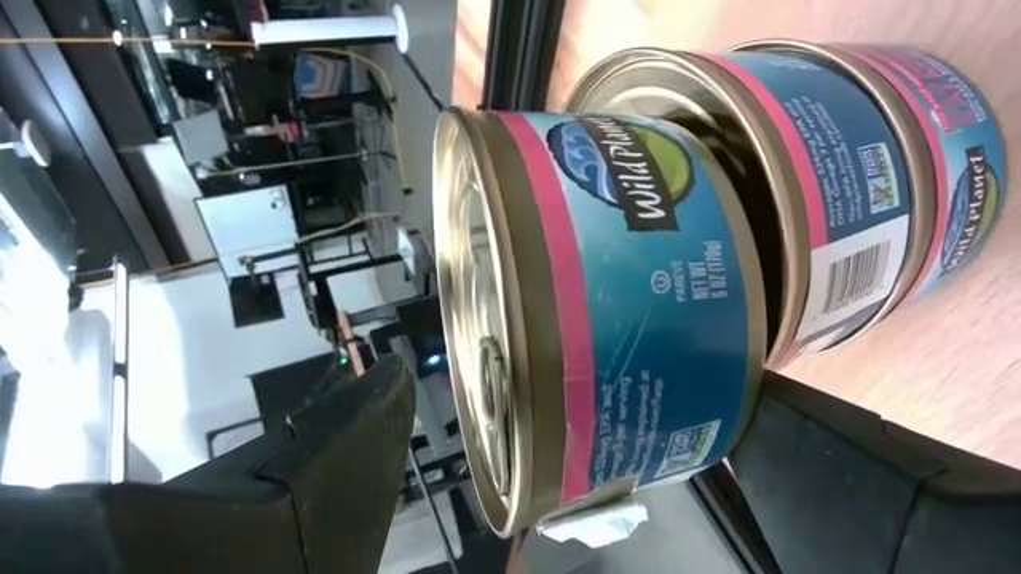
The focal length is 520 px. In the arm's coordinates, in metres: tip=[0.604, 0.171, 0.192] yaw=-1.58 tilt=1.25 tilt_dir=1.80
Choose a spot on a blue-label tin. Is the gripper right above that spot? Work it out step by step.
Blue-label tin: at (650, 246)
Going straight down, the gripper lands at: (562, 382)
Offset right in the image ≈ 0.013 m
Offset up in the image ≈ 0.037 m
Image right, in the arm's axes = (cos(yaw), sin(yaw)) = (cos(-1.58), sin(-1.58)) = (-0.009, -1.000)
Image up, in the arm's axes = (-sin(yaw), cos(yaw)) = (1.000, -0.009)
Move = offset right × image right + offset up × image up = 0.013 × (-0.009, -1.000) + 0.037 × (1.000, -0.009) = (0.037, -0.013) m
Target = tip + move = (0.604, 0.171) + (0.037, -0.013) = (0.641, 0.158) m
Distance to move = √(0.037² + (-0.013)²) = 0.039 m
Lined up (within 0.02 m)? 0.039 ≥ 0.02, so no
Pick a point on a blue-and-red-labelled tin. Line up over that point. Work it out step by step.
Blue-and-red-labelled tin: at (603, 292)
Going straight down, the gripper lands at: (562, 382)
Offset right in the image ≈ 0.017 m
Offset up in the image ≈ 0.033 m
Image right, in the arm's axes = (cos(yaw), sin(yaw)) = (cos(-1.58), sin(-1.58)) = (-0.009, -1.000)
Image up, in the arm's axes = (-sin(yaw), cos(yaw)) = (1.000, -0.009)
Move = offset right × image right + offset up × image up = 0.017 × (-0.009, -1.000) + 0.033 × (1.000, -0.009) = (0.033, -0.017) m
Target = tip + move = (0.604, 0.171) + (0.033, -0.017) = (0.637, 0.154) m
Distance to move = √(0.033² + (-0.017)²) = 0.037 m
Lined up before moving (within 0.02 m)? 0.037 ≥ 0.02, so no
